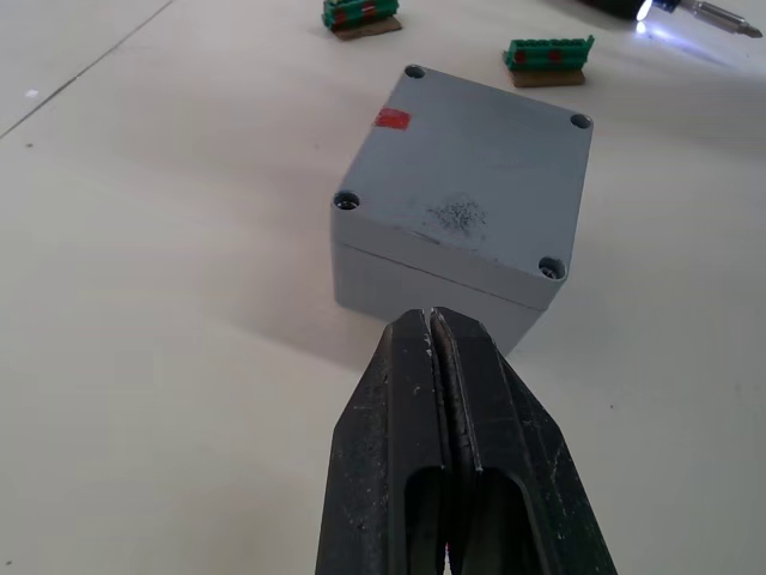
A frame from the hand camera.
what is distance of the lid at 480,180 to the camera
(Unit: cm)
About 14.5 cm.

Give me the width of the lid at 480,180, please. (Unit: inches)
About 2.7 in.

